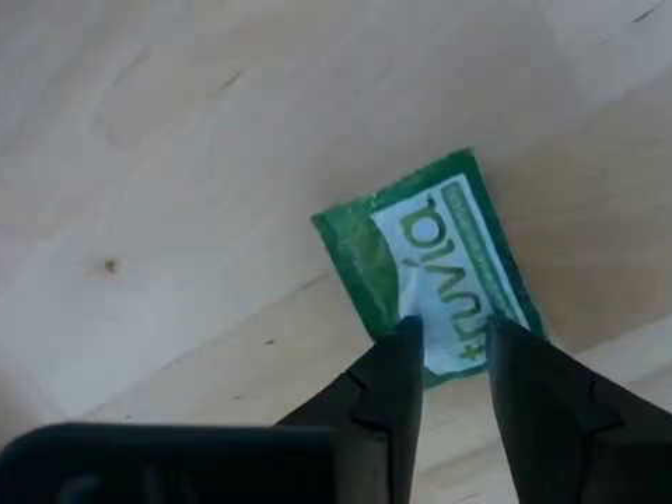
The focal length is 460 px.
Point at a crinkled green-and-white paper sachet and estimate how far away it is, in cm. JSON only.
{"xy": [416, 244], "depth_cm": 8.8}
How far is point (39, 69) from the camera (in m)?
0.092
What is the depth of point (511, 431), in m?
0.086
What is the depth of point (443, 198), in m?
0.084
